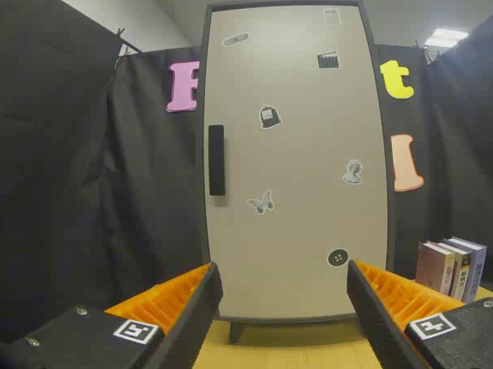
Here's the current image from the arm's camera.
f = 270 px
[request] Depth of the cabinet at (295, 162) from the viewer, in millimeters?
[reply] The cabinet at (295, 162) sits 480mm from the camera.
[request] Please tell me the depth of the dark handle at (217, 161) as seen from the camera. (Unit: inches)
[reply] From the lens, the dark handle at (217, 161) is about 18.6in away.
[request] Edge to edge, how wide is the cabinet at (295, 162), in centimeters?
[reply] The cabinet at (295, 162) is roughly 33.5cm across.
